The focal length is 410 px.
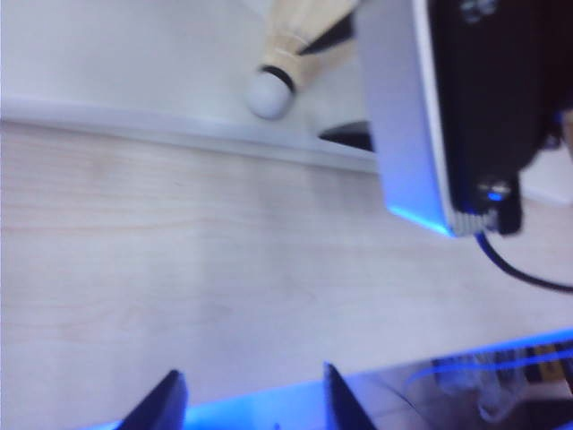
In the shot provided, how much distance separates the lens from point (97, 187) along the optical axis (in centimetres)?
24.5

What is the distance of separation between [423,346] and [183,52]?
0.284 meters

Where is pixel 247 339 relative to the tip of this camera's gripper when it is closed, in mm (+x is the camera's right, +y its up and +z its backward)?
(-20, -41, -164)

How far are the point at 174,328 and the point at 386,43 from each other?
19.9cm

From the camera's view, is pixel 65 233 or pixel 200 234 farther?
pixel 200 234

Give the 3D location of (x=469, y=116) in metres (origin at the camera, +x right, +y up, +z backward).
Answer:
(0.045, 0.025, -0.104)

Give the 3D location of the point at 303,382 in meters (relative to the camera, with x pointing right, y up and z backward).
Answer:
(0.006, -0.109, -0.268)

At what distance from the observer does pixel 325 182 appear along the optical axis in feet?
1.135

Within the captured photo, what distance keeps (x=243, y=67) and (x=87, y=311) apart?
0.567 feet

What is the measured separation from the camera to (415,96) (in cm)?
9.9

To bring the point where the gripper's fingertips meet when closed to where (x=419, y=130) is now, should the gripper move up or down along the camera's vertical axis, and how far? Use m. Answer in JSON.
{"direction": "up", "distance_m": 0.060}

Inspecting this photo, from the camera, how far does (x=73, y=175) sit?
0.241 metres

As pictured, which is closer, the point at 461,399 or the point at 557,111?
the point at 557,111

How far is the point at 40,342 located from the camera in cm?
20.3

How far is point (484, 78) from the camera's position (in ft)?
0.337

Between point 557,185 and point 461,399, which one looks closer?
point 557,185

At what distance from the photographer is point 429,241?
0.389 meters

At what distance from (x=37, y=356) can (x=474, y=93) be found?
0.724ft

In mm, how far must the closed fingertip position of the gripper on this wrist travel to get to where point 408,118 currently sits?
74

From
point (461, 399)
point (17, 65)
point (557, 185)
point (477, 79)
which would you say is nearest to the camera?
point (477, 79)

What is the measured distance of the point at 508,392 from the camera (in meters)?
1.264

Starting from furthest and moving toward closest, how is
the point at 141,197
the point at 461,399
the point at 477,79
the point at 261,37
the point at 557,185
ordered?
1. the point at 461,399
2. the point at 557,185
3. the point at 261,37
4. the point at 141,197
5. the point at 477,79

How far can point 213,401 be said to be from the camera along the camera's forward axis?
0.769 ft

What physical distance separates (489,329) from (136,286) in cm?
32.2

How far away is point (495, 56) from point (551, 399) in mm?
1558

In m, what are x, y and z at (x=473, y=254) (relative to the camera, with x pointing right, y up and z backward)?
(0.183, -0.039, -0.416)

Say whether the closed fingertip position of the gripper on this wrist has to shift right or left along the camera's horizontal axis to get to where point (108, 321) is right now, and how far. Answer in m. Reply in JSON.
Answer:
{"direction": "left", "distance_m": 0.091}
